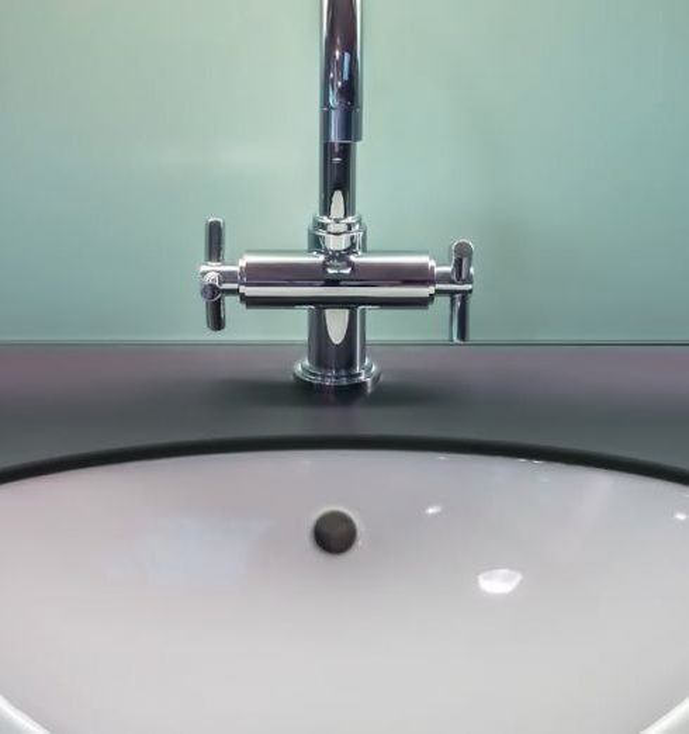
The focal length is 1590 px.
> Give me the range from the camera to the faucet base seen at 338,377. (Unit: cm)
Close to 91.7 centimeters.
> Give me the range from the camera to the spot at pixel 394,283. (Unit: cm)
Close to 87.0 centimeters.
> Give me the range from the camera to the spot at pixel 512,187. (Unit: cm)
Close to 97.9 centimeters.
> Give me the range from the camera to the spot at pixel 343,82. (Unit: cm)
Close to 85.3 centimeters.
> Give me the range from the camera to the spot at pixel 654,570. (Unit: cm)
Close to 81.3 centimeters.
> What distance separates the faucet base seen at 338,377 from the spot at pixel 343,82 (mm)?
Just about 172 millimeters.
